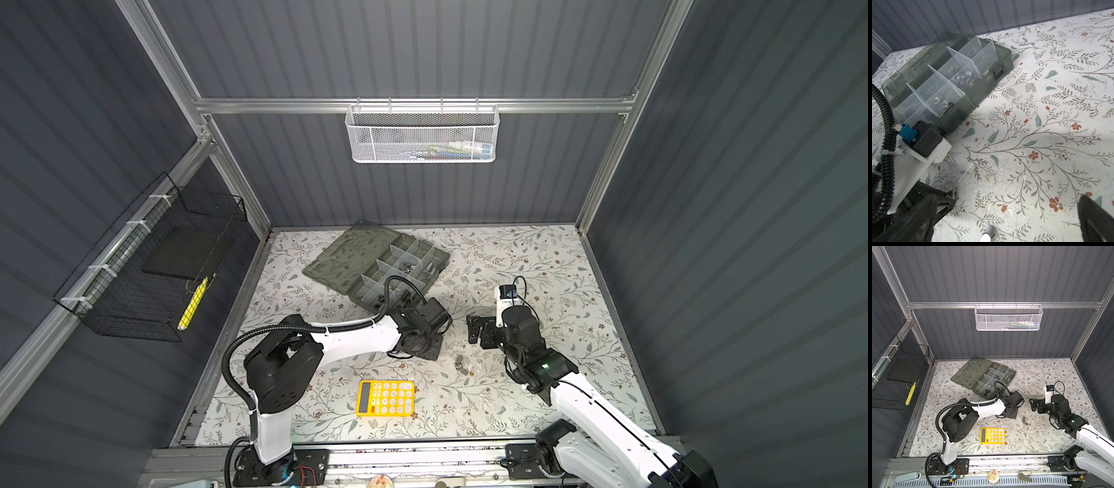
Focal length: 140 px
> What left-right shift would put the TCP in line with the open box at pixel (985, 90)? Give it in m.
left by 0.048m
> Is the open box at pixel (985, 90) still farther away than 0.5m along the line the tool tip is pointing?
no
